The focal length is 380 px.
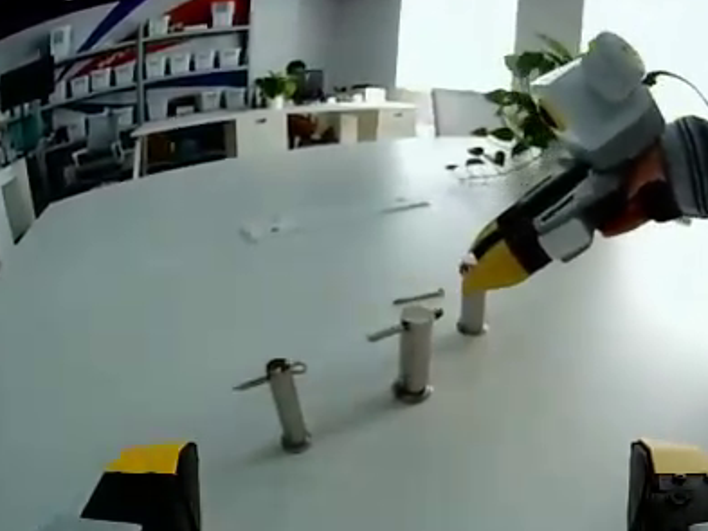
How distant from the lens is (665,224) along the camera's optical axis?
577mm

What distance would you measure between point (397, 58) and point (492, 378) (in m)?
4.691

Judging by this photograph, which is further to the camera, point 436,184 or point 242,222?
point 436,184

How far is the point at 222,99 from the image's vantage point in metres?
4.526

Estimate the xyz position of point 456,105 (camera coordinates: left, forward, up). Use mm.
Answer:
(-465, 1645, 763)

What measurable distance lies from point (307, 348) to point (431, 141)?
1.097 m

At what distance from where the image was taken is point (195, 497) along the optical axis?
0.284 ft

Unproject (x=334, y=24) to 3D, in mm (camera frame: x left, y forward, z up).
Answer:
(412, 4957, 3645)

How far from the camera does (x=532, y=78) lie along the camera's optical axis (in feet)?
2.487

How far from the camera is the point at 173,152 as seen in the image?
170.84 inches

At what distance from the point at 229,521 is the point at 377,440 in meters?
0.101

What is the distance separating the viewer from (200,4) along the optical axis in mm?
4153

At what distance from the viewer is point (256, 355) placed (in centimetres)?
28.6

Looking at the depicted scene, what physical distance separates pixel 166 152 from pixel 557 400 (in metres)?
5.046

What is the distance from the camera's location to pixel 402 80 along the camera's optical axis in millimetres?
4162

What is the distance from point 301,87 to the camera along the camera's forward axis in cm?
342.3

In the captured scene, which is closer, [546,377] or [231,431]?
[231,431]

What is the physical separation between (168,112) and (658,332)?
5.274m

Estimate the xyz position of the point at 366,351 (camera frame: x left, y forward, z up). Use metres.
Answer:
(-0.009, 0.289, -0.066)

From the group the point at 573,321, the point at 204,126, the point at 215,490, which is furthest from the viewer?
the point at 204,126

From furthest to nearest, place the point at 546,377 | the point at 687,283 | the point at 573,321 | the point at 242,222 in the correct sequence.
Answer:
the point at 242,222, the point at 687,283, the point at 573,321, the point at 546,377

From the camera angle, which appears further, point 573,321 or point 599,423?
point 573,321

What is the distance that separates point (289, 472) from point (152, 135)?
5.016 meters
